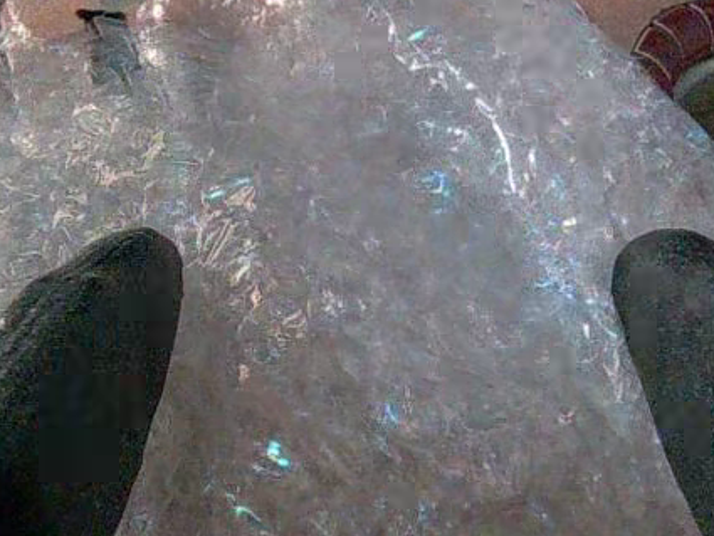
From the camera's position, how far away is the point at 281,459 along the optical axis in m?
0.10

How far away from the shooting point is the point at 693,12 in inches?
9.11

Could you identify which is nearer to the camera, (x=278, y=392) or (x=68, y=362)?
(x=68, y=362)

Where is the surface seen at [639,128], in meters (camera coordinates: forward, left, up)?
(0.129, -0.055, 0.027)

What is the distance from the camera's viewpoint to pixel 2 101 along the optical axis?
160 mm

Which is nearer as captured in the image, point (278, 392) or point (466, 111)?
point (278, 392)

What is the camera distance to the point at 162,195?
0.436 feet

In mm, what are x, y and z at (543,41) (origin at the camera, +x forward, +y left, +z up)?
(148, -42, 51)

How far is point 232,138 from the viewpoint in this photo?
5.69 inches

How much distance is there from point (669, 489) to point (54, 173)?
0.415 feet

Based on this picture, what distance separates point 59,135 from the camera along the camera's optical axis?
5.87 inches

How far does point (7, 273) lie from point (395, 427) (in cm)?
7.7

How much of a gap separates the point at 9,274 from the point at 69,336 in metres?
0.06

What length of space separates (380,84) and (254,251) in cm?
5.3

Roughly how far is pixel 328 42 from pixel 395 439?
10.4cm

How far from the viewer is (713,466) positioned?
2.91 inches

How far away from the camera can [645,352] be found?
87mm

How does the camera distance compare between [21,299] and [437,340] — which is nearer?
[21,299]

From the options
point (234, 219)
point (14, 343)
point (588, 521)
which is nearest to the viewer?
point (14, 343)

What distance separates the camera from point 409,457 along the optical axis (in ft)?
0.31

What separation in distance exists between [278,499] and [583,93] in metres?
0.10

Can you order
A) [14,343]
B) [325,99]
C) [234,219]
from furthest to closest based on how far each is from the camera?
[325,99], [234,219], [14,343]

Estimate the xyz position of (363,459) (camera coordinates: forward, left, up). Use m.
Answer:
(0.094, -0.001, -0.026)
